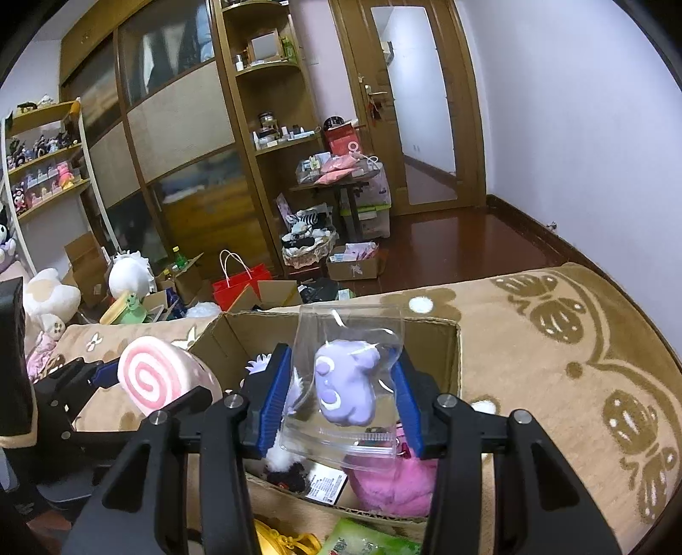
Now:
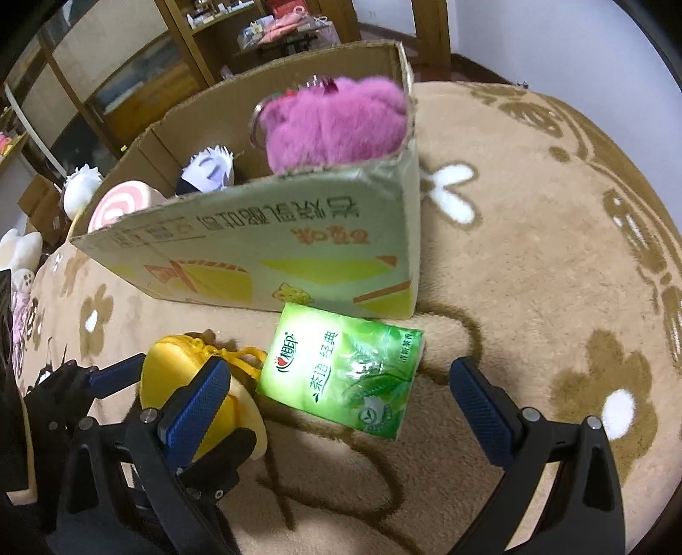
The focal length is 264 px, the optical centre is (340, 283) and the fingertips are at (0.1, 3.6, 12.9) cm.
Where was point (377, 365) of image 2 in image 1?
out of view
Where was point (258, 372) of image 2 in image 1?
[314, 552]
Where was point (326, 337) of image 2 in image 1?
[366, 545]
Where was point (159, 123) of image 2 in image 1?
[233, 314]
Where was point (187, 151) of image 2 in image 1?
[255, 346]
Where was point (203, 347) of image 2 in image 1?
[278, 536]
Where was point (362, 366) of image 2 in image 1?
out of view
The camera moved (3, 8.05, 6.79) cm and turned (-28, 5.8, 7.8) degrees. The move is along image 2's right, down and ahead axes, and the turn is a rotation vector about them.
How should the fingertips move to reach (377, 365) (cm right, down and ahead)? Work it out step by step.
In image 1: out of view, so can't triangulate
Estimated depth ≈ 11.1 cm
Right of the camera ≈ 1.6 cm
Down from the camera ≈ 3.6 cm
From the fingertips = (right, down, depth) − fingertips = (1.6, 3.6, 11.1) − (0.1, 3.6, 12.9) = (1.5, 0.0, -1.8) cm
Between the fingers? yes
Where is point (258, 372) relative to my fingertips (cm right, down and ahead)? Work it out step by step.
In image 1: (314, 552)
Lens distortion: too large to triangulate
Estimated depth ≈ 13.5 cm
Right of the camera ≈ -4.5 cm
Down from the camera ≈ 4.9 cm
From the fingertips = (right, down, depth) − fingertips = (-4.5, 4.9, 13.5) − (0.1, 3.6, 12.9) = (-4.6, 1.3, 0.6) cm
Between the fingers? maybe
